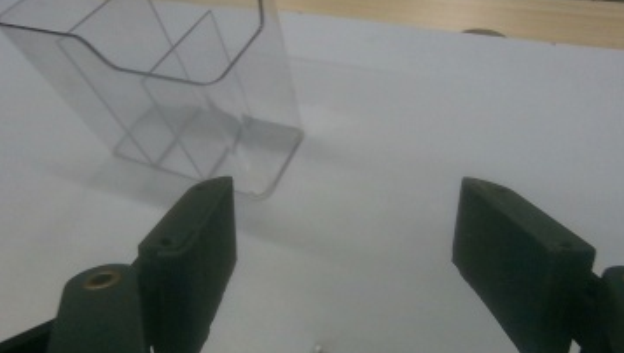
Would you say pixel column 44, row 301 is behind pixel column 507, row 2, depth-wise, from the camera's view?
no

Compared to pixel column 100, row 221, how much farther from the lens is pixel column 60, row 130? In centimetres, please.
roughly 5.8 cm

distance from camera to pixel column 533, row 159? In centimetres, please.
roughly 21.2 cm

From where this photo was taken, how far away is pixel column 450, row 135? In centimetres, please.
roughly 23.1 cm

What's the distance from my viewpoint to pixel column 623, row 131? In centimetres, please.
roughly 21.5 cm

